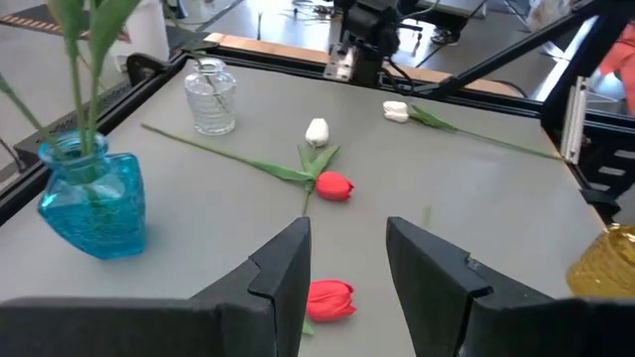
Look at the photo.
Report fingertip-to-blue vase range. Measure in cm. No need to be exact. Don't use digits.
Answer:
Twenty-five centimetres
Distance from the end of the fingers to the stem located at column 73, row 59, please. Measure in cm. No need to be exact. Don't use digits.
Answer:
Twenty-five centimetres
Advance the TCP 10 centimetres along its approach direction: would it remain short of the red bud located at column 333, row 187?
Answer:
Yes
